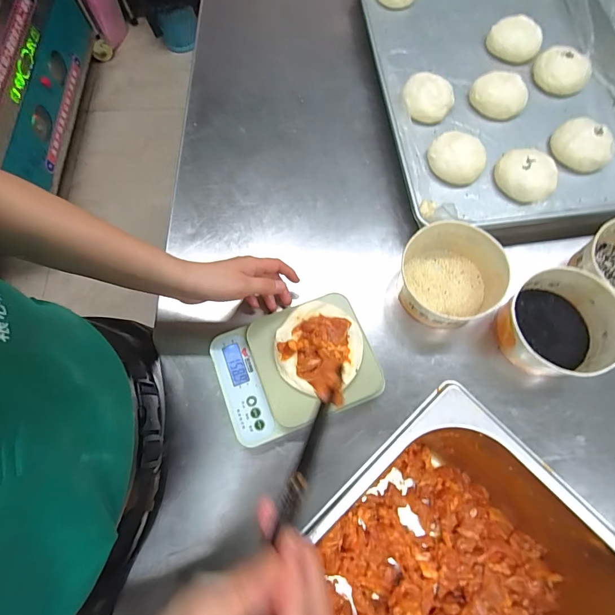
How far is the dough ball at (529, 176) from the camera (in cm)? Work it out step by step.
Edge pixels: (493, 175), (558, 175)
Physical span ~ 9.8 cm
Span in pixels = 558 - 493 = 65 px
Focal length ~ 370 px
Depth = focal length * physical span / span in pixels = 370 * 9.8 / 65 = 55.8 cm
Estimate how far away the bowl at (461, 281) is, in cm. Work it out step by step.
Edge pixels: (400, 272), (510, 272)
Physical span ~ 14.5 cm
Span in pixels = 510 - 400 = 110 px
Depth = focal length * physical span / span in pixels = 370 * 14.5 / 110 = 48.8 cm
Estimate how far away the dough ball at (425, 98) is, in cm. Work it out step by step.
Edge pixels: (428, 72), (428, 125)
Physical span ~ 8.7 cm
Span in pixels = 125 - 72 = 53 px
Depth = focal length * physical span / span in pixels = 370 * 8.7 / 53 = 60.7 cm
